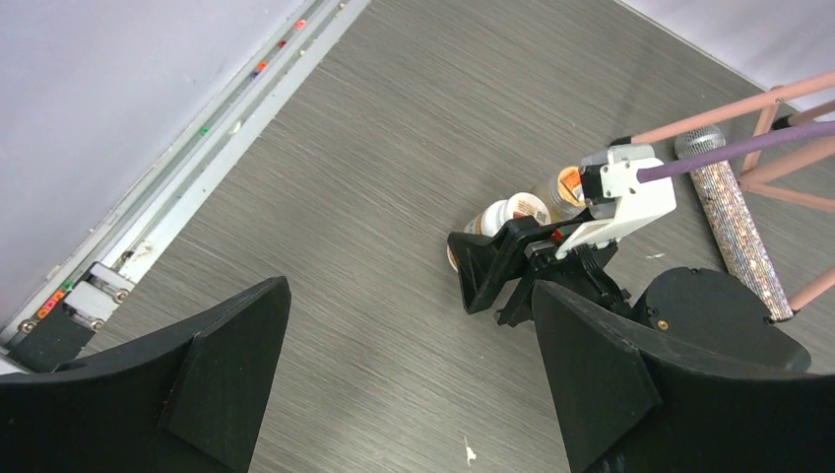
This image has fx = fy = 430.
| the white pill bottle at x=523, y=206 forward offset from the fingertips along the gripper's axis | 14.9 centimetres. |
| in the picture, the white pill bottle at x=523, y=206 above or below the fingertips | Above. |
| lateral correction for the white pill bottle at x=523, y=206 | 8.6 centimetres right. |
